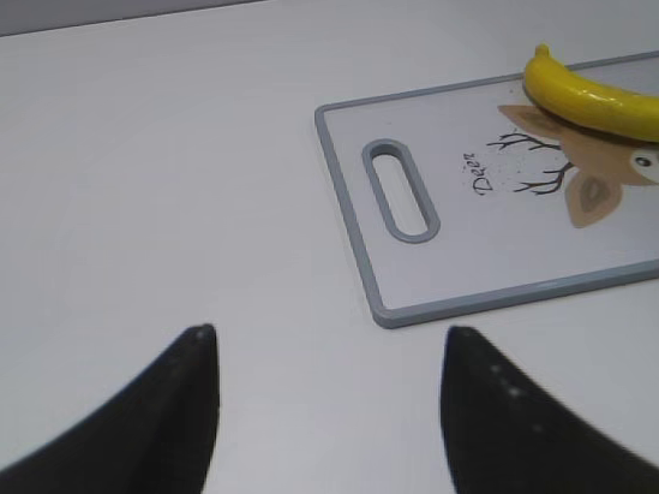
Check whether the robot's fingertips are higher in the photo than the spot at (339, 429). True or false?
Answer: true
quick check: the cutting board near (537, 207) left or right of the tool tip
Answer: right
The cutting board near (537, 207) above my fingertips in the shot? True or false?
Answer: true
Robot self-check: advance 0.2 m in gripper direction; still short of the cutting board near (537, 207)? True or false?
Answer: true
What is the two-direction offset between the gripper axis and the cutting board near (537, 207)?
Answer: right: 0.159 m, then down: 0.078 m
